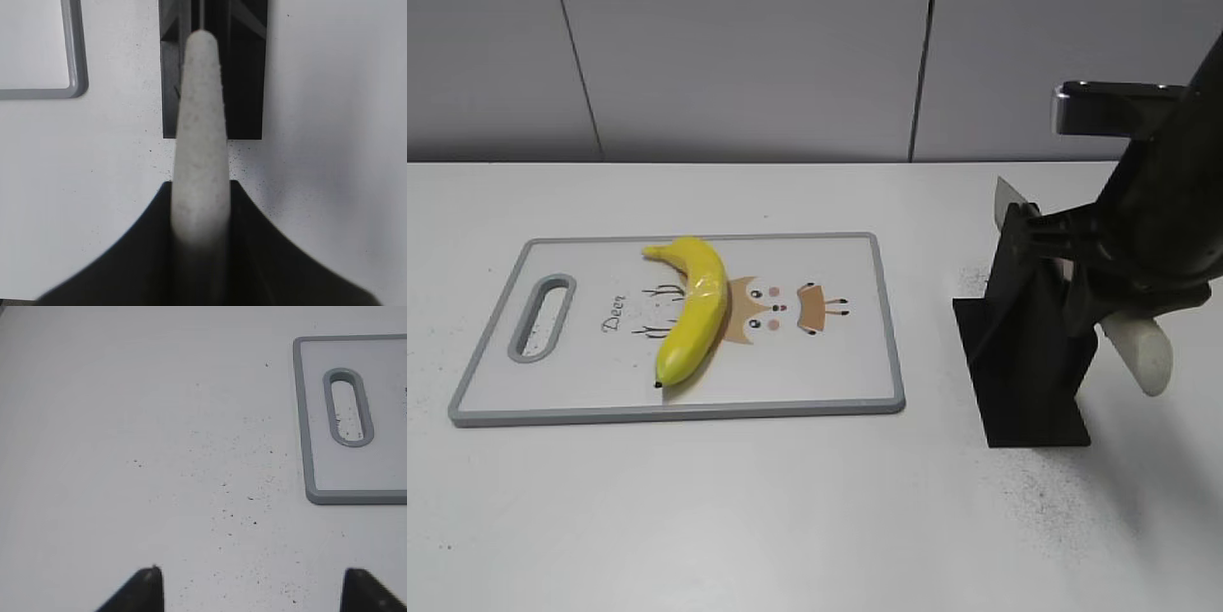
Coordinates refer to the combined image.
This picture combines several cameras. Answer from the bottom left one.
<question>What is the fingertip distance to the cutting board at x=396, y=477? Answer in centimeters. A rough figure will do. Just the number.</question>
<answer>32</answer>
